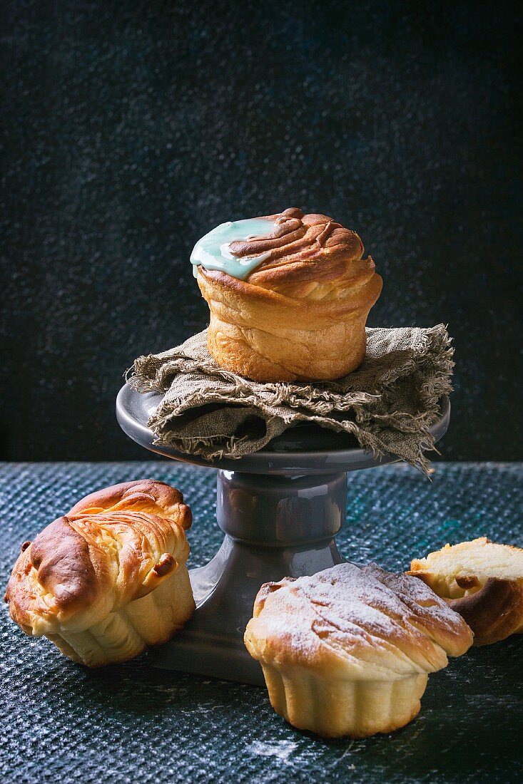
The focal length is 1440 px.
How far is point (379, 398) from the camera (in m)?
0.74
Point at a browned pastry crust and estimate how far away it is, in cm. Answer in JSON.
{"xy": [351, 648], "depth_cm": 68.3}
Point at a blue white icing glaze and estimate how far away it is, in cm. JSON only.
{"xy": [221, 243], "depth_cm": 76.7}
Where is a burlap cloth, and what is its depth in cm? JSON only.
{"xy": [273, 406], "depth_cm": 72.5}
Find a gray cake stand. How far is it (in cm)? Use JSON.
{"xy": [257, 530], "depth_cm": 80.8}
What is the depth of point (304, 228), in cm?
77.6
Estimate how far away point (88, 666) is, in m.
0.78
